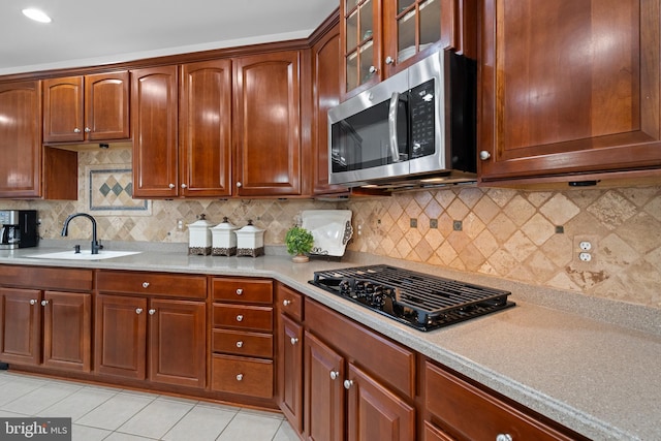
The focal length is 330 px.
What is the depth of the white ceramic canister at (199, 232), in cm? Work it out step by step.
Endpoints: (202, 213), (202, 255)
Physical size: about 33.5 cm
Apparent size = 255 - 213 = 42 px
Distance = focal length * physical size / apparent size = 330 * 33.5 / 42 = 263.2 cm
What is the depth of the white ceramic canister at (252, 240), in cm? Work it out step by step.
Endpoints: (250, 219), (250, 256)
Physical size: about 28.8 cm
Apparent size = 256 - 219 = 37 px
Distance = focal length * physical size / apparent size = 330 * 28.8 / 37 = 256.9 cm
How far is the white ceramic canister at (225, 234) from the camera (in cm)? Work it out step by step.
Endpoints: (224, 216), (224, 256)
Physical size: about 30.8 cm
Apparent size = 256 - 216 = 40 px
Distance = focal length * physical size / apparent size = 330 * 30.8 / 40 = 254.1 cm
